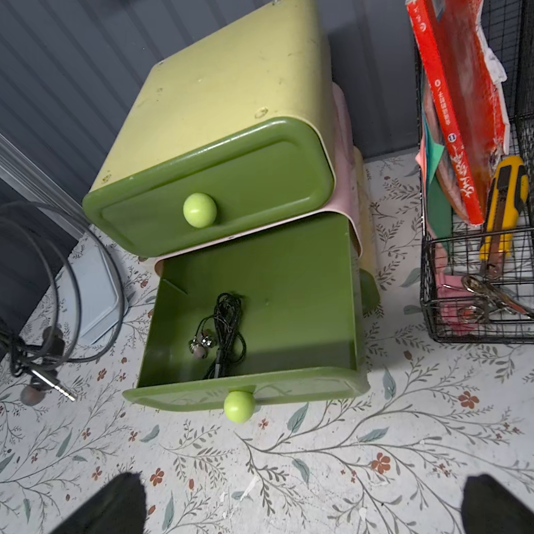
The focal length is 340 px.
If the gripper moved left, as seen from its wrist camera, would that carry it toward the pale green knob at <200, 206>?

yes

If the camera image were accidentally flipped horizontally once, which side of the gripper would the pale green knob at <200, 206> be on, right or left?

right

